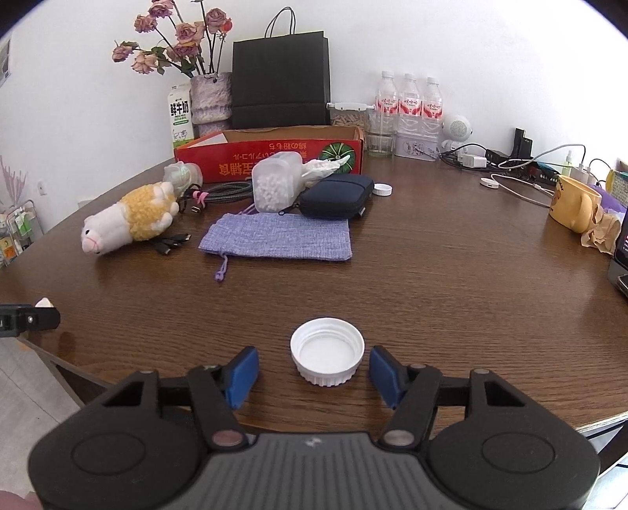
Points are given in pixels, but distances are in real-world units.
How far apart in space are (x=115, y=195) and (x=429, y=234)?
1.962 feet

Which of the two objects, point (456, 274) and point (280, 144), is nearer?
point (456, 274)

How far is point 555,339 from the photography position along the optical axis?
0.170 meters

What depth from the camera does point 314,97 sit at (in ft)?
2.034

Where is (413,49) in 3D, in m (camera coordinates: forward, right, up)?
(0.574, 0.269, 0.643)

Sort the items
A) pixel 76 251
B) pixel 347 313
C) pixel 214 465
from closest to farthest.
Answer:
1. pixel 214 465
2. pixel 347 313
3. pixel 76 251

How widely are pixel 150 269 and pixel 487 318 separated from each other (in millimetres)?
303

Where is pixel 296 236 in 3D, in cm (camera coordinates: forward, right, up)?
(28.3, -1.8, 4.6)

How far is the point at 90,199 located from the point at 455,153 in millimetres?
1502

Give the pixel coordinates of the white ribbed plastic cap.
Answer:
(326, 356)

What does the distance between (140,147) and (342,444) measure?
3.897 ft

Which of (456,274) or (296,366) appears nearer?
(296,366)

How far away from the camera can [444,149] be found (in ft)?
2.252

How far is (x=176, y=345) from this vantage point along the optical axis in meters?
0.181

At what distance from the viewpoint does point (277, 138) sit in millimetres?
568

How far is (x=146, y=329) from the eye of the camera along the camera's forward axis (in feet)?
0.628

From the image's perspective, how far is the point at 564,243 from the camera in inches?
11.95

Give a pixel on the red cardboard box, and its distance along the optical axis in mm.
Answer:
(225, 155), 404 mm

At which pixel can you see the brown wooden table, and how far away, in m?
[451, 274], 0.242 m

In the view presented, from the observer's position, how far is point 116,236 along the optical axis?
26.4 cm
